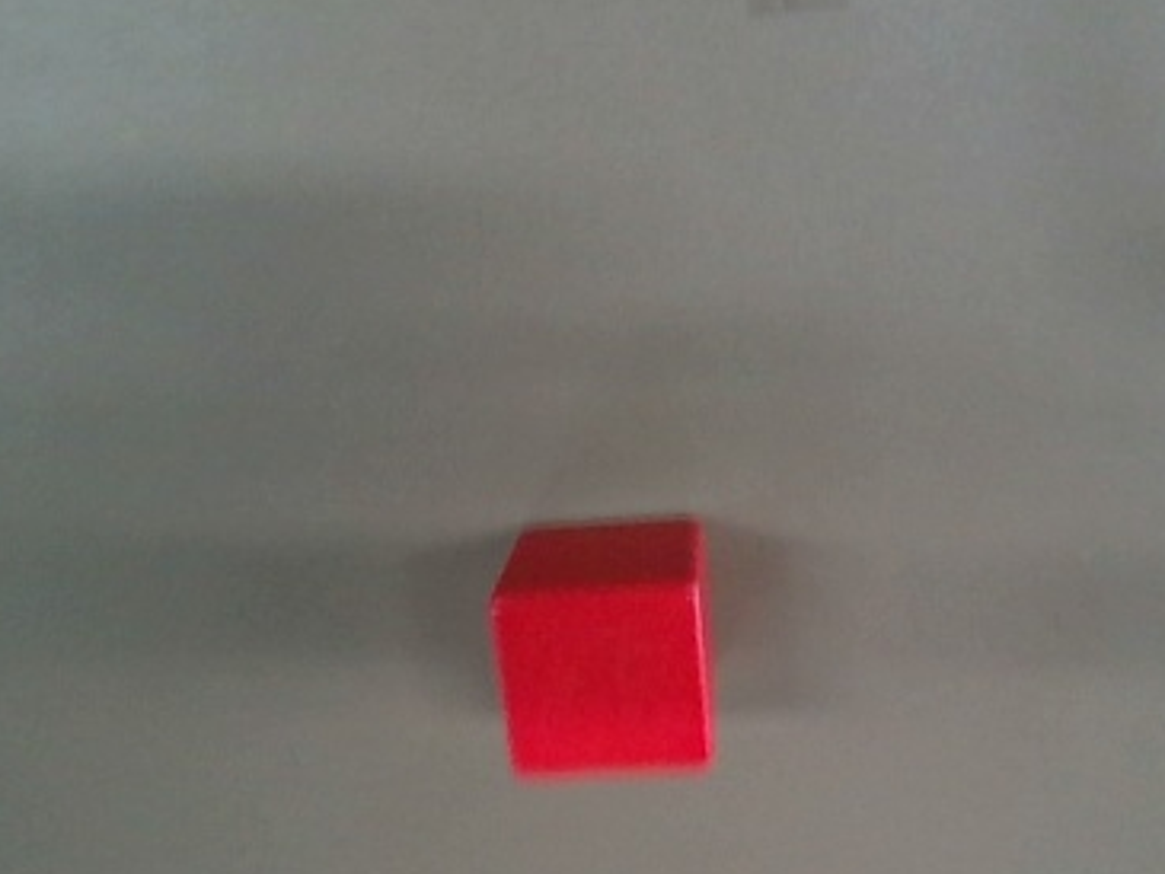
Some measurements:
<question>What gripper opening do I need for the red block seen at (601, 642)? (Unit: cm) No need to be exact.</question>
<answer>The red block seen at (601, 642) has a width of 5 centimetres.</answer>
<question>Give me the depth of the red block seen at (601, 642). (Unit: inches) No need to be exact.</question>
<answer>The depth of the red block seen at (601, 642) is 11 inches.</answer>
